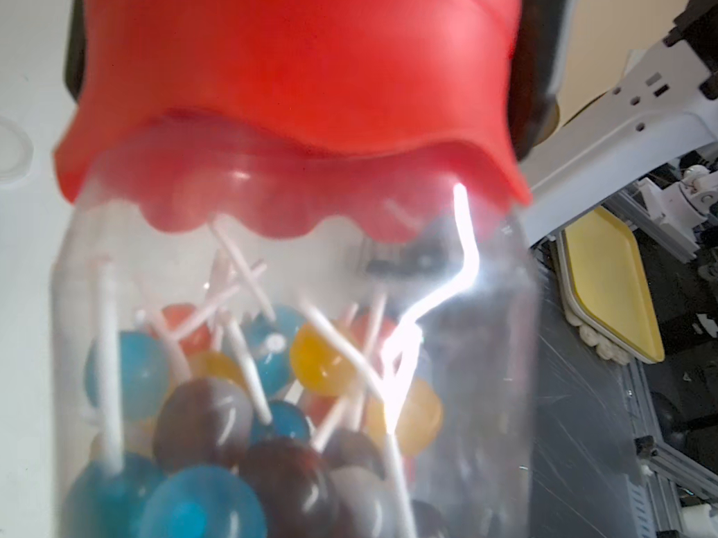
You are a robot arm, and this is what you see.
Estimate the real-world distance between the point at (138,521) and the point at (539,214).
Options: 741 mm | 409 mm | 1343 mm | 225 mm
409 mm
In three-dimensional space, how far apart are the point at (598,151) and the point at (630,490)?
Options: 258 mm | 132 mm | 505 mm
505 mm
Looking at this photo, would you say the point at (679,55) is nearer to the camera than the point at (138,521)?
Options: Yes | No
No
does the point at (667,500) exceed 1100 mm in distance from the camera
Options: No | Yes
No
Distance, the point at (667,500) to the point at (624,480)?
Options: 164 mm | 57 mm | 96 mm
96 mm
